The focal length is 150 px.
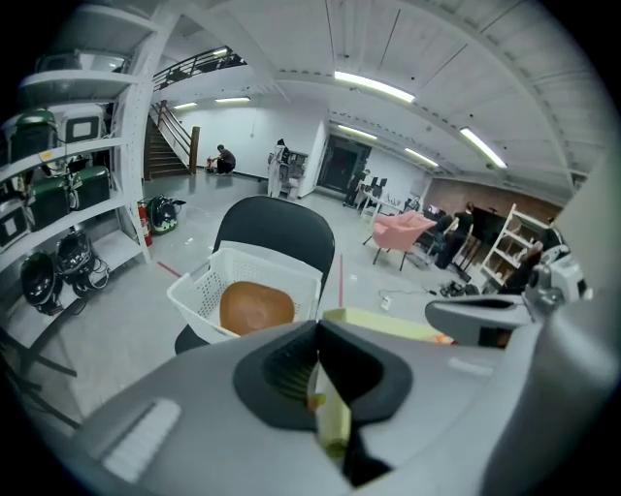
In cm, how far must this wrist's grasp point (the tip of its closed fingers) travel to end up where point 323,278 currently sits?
39.7

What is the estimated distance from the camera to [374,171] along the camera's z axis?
5.101 m

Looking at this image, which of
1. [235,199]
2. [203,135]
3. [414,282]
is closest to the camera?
[414,282]

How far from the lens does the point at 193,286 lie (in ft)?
1.083

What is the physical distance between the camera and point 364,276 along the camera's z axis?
164.6 cm

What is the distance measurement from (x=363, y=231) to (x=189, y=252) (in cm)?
305.2

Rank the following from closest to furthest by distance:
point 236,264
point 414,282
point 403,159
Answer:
1. point 236,264
2. point 414,282
3. point 403,159

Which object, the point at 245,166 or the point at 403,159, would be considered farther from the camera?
the point at 403,159

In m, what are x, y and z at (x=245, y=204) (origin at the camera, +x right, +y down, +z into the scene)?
(-0.257, -0.158, 0.491)

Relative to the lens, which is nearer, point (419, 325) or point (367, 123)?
point (419, 325)

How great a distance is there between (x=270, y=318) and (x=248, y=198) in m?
0.439

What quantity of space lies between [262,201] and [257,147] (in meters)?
4.370

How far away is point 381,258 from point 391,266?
22.1 centimetres

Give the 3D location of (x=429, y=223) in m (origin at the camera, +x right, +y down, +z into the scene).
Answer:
(1.546, -0.340, 1.684)

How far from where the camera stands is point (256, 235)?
1.652 ft

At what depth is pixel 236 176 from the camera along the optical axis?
4084 millimetres

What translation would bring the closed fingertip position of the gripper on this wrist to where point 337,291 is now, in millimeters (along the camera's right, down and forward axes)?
(193, 349, 1215)

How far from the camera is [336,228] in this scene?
9.205ft

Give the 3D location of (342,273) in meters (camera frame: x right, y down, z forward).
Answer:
(0.293, 0.284, 1.590)

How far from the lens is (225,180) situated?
138.40 inches

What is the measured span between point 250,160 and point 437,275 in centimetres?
542.9

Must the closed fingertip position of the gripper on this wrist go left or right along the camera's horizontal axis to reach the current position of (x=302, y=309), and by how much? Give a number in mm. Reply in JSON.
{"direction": "left", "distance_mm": 53}

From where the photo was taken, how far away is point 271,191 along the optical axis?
327.8 centimetres

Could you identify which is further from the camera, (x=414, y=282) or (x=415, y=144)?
(x=415, y=144)

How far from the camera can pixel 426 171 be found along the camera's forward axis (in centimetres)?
470.4

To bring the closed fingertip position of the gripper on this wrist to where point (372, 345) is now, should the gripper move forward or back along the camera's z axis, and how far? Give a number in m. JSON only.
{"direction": "back", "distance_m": 0.040}

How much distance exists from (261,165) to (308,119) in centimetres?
181.4
